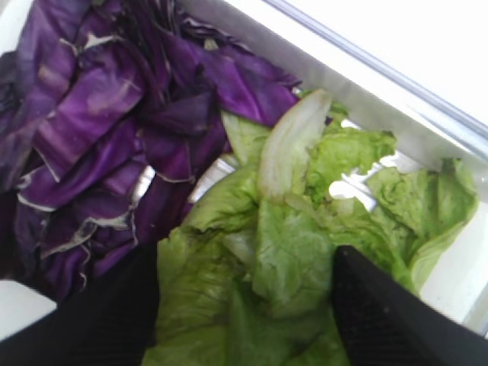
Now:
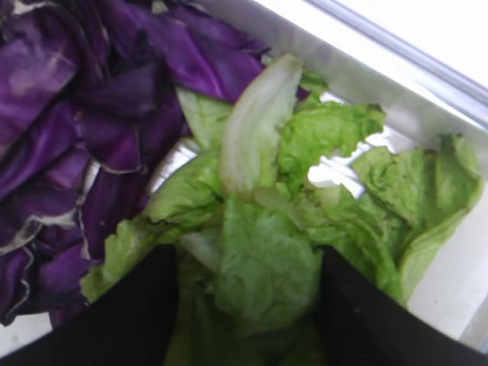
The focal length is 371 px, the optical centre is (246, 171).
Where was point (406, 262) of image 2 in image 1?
[414, 265]
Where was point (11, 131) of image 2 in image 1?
[84, 143]
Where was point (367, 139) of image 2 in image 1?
[380, 160]
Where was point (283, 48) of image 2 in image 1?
[311, 82]
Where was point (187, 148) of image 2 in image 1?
[227, 164]
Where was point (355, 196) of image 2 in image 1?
[368, 208]
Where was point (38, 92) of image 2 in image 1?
[110, 112]
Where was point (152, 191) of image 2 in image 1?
[194, 200]
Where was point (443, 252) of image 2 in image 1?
[443, 260]
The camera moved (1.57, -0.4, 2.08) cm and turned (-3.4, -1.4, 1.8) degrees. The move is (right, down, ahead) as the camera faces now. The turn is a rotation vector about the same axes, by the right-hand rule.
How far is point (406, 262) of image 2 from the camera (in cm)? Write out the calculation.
Match in image 1: (414, 265)
Lens distortion: small
With the camera's turn undone = (414, 265) rotated by (3.4, 1.4, -1.8) degrees = (425, 237)
Disparity in y = 237 − 262 = -25 px
Pixels from centre = 237 − 171 = 66 px
Depth = (focal length × move down − pixels from centre × move ahead) ÷ disparity = (371 × (-0.4) − 66 × 2.08) ÷ (-25) = (-148.4 − 137.28) ÷ (-25) = -285.68 ÷ (-25) = 11.4 cm
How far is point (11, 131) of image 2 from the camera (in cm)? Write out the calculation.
Match in image 1: (84, 143)
Lens distortion: small
With the camera's turn undone = (84, 143) rotated by (3.4, 1.4, -1.8) degrees = (93, 126)
Disparity in x = 93 − 11 = 82 px
Pixels from centre = 93 − 246 = -153 px
Depth = (focal length × move right − pixels from centre × move ahead) ÷ disparity = (371 × 1.57 − (-153) × 2.08) ÷ 82 = (582.47 − (-318.24)) ÷ 82 = 900.71 ÷ 82 = 11.0 cm
